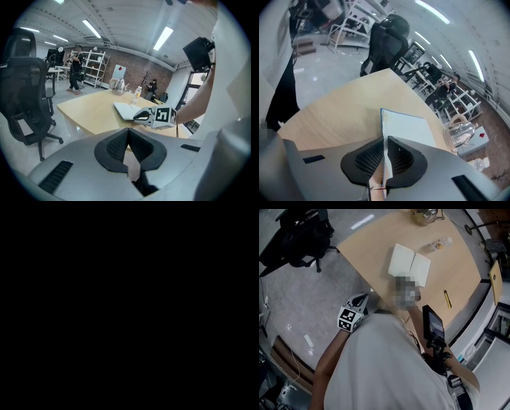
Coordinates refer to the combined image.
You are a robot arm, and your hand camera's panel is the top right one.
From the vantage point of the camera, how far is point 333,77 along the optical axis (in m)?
1.040

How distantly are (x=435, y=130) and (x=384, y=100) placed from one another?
1.081 ft

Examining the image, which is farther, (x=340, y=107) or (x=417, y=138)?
(x=417, y=138)

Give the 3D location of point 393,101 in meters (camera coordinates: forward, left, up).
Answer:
(0.235, -0.031, -0.004)

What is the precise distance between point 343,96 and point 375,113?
0.285 ft

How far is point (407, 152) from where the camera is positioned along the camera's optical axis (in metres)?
0.062

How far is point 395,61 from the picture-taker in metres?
0.550

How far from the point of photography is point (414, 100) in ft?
1.138

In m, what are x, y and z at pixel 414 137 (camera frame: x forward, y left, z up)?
(0.156, -0.080, -0.097)

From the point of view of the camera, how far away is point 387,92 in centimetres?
25.2

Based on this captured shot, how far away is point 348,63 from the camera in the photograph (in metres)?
1.492

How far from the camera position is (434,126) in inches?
12.67

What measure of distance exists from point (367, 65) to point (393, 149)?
0.835 m

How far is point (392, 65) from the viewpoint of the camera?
0.594 metres

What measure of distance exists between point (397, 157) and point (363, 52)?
3235 millimetres

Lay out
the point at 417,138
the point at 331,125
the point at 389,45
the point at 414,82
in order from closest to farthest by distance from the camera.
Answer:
the point at 331,125 → the point at 417,138 → the point at 389,45 → the point at 414,82

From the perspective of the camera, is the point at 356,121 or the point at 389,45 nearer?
the point at 356,121
